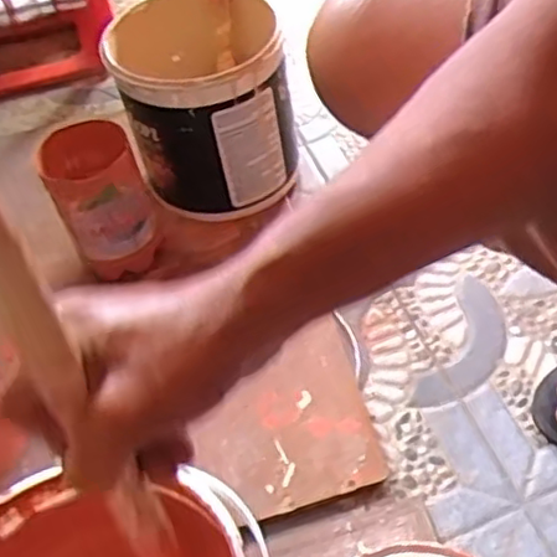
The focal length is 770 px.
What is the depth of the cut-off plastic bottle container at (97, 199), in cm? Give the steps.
Endpoints: (70, 123), (132, 277)
Actual span ≈ 16.5 cm
Span in pixels = √((132 − 70)² + (277 − 123)²) = 166 px
Distance from the camera = focal length × actual span ÷ span in pixels = 770 × 16.5 ÷ 166 = 76.5 cm
